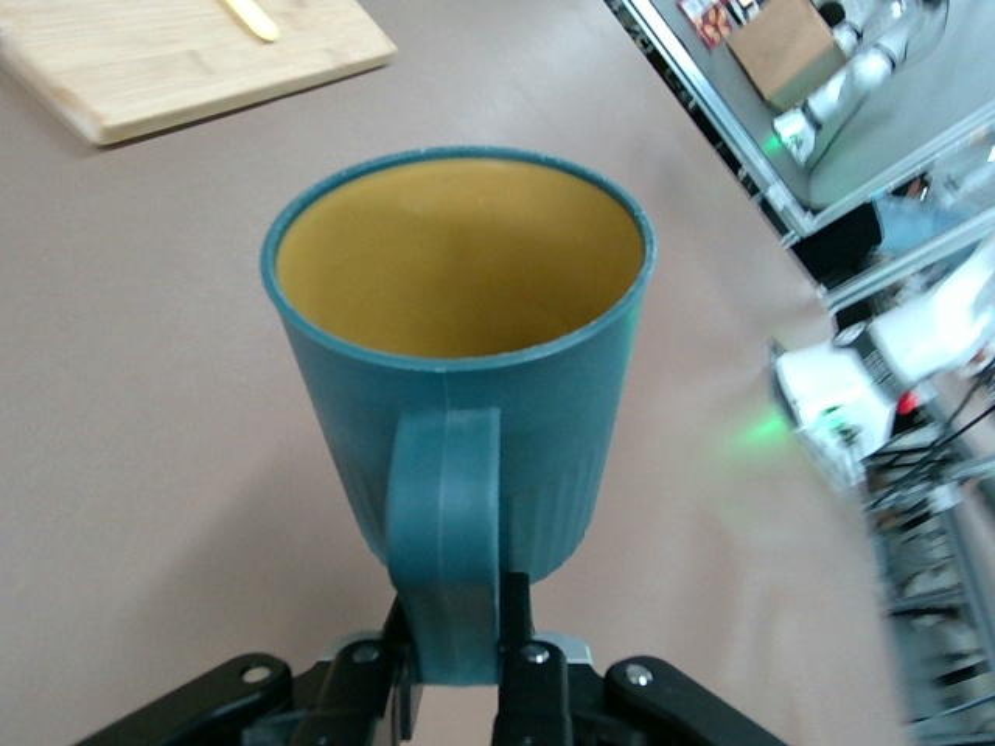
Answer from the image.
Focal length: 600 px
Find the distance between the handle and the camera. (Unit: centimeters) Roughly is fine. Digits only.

10

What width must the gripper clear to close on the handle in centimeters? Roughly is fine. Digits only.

2

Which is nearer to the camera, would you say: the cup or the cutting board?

cup

